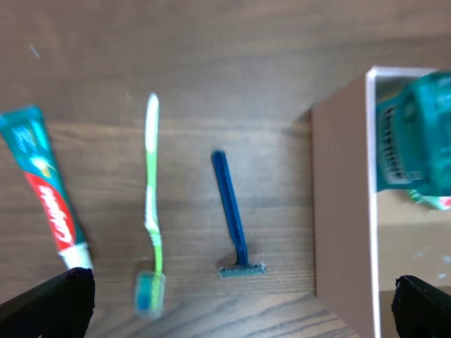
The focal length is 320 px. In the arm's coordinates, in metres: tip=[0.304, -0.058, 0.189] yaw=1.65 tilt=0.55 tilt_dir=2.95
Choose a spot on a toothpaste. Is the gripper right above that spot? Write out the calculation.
Toothpaste: pixel (20, 126)
Going straight down, the gripper lands at: (206, 227)
Offset right in the picture ≈ -0.153 m
Offset up in the picture ≈ 0.083 m
Picture right, in the arm's axes = (cos(yaw), sin(yaw)) = (cos(1.65), sin(1.65)) = (-0.079, 0.997)
Picture up, in the arm's axes = (-sin(yaw), cos(yaw)) = (-0.997, -0.079)
Move = offset right × picture right + offset up × picture up = -0.153 × (-0.079, 0.997) + 0.083 × (-0.997, -0.079) = (-0.071, -0.159) m
Goal = tip + move = (0.304, -0.058) + (-0.071, -0.159) = (0.233, -0.217) m
Distance to move = √((-0.071)² + (-0.159)²) = 0.174 m
Lined up (within 0.02 m)? 0.174 ≥ 0.02, so no
